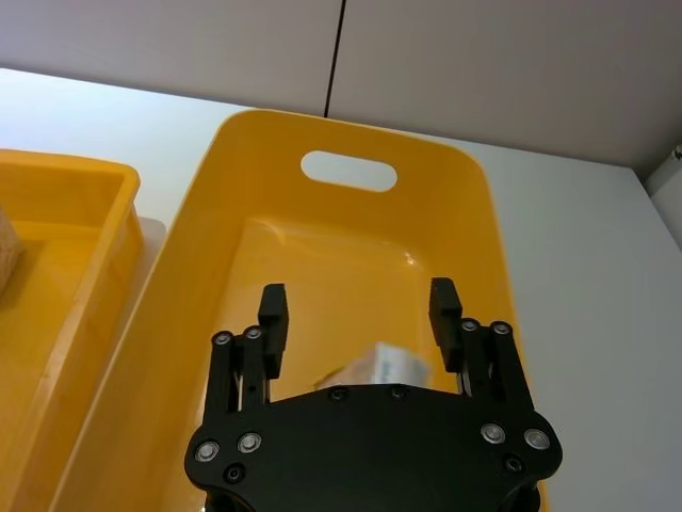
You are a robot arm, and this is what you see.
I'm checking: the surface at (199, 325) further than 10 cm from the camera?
yes
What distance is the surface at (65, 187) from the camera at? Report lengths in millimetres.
That's 309 mm.
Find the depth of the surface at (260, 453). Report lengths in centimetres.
10.7 cm, roughly.
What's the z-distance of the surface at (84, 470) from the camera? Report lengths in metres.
Its depth is about 0.170 m.
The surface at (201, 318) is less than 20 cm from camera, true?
no
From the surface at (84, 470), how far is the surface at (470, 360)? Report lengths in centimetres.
Roughly 16.1 cm.
